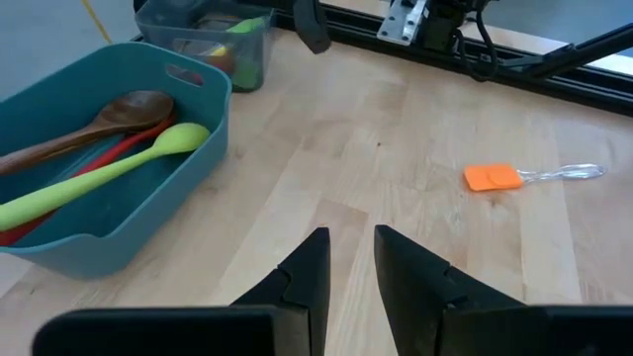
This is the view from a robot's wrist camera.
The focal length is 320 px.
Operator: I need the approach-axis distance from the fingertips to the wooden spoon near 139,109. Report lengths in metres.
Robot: 0.22 metres
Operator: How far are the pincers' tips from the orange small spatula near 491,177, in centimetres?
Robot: 28 centimetres
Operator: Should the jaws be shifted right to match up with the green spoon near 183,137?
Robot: No
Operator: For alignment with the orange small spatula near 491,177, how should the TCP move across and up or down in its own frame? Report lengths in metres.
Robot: 0.17 metres to the right, 0.05 metres down
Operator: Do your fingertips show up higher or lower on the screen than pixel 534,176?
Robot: Lower
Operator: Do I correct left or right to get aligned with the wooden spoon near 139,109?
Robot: Left
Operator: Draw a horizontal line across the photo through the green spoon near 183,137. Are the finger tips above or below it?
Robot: Below
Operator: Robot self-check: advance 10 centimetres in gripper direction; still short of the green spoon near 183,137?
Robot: Yes
